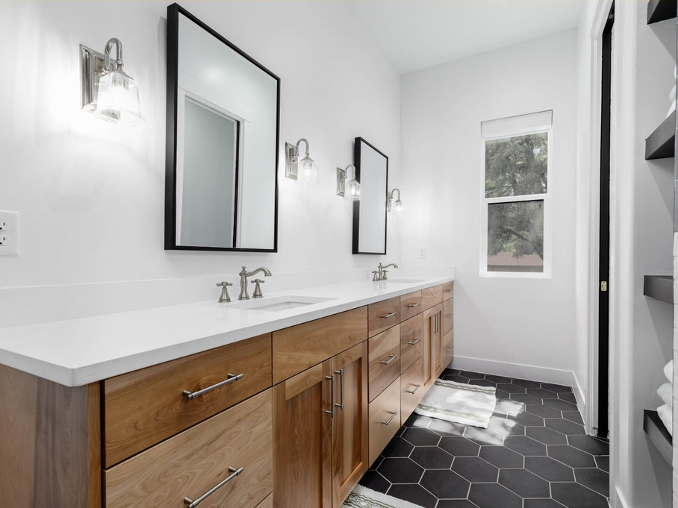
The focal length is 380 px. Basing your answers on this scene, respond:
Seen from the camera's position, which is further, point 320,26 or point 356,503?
point 320,26

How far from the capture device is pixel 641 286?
1.29m

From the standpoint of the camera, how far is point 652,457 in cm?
130

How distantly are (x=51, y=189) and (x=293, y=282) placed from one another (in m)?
1.24

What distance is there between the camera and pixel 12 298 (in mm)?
987

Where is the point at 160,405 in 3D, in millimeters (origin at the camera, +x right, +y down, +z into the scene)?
(-375, 317, 782)

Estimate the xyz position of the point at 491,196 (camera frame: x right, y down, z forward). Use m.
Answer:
(1.38, -0.52, 3.45)

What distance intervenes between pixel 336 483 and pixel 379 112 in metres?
2.87

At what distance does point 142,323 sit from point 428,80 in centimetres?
353

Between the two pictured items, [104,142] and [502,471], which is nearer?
[104,142]

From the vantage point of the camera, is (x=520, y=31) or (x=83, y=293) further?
(x=520, y=31)

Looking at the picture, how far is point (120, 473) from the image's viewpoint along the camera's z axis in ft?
2.30

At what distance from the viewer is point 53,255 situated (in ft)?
3.55

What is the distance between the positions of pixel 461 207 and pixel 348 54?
1641mm

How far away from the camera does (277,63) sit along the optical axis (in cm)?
203

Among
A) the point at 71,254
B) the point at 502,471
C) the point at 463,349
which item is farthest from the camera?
the point at 463,349

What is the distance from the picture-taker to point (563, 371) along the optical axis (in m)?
3.10

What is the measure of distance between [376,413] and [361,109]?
224cm

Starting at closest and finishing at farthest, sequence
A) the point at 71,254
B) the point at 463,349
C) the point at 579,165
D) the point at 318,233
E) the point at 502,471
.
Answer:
the point at 71,254, the point at 502,471, the point at 318,233, the point at 579,165, the point at 463,349

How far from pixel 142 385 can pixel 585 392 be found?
264 cm

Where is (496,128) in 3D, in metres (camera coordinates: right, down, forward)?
(1.39, -1.12, 3.39)

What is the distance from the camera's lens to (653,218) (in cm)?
127

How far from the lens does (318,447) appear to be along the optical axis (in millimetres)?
1340
